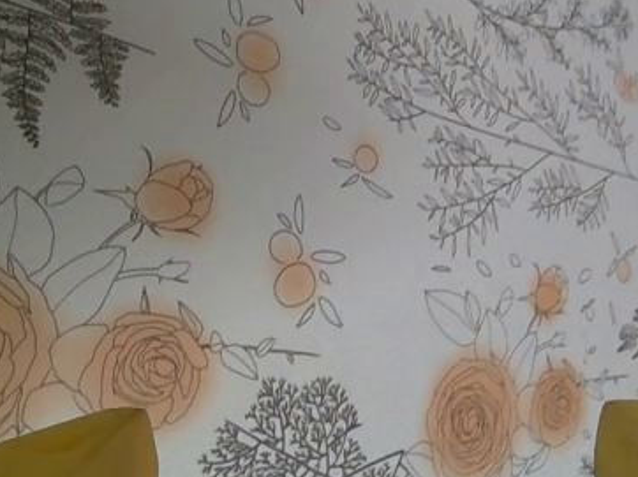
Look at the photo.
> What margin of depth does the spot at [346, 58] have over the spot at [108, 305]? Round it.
0.04 m
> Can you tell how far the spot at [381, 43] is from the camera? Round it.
0.20 m
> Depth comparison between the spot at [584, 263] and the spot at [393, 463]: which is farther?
the spot at [584, 263]
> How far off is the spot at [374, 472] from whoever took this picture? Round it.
0.19 m
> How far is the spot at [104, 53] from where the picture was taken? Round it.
0.16 m
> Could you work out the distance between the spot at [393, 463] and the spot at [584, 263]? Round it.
0.11 m
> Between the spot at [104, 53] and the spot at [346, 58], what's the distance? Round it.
0.07 m
